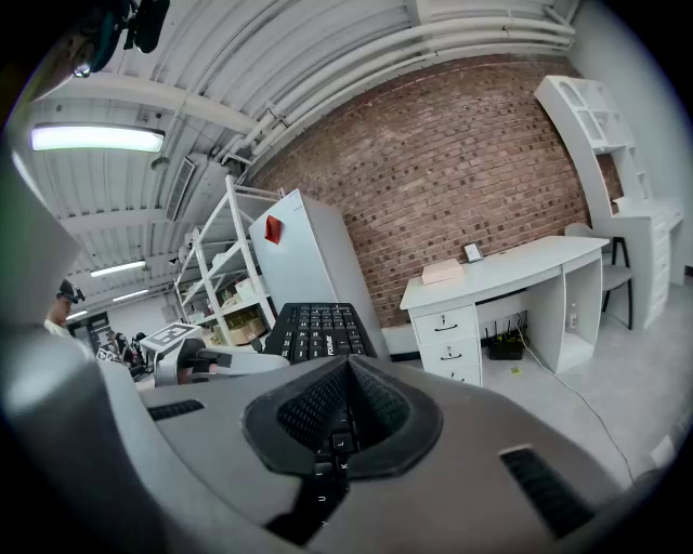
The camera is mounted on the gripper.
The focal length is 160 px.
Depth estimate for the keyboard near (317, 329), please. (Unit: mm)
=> 252mm, roughly.
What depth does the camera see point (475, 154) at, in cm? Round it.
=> Point (475, 154) sits about 88cm away.
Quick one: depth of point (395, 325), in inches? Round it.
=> I'd estimate 56in.
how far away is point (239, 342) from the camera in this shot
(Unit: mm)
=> Estimated at 1488mm.
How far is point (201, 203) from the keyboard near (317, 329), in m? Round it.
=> Approximately 2.62m.
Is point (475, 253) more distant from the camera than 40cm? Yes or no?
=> yes
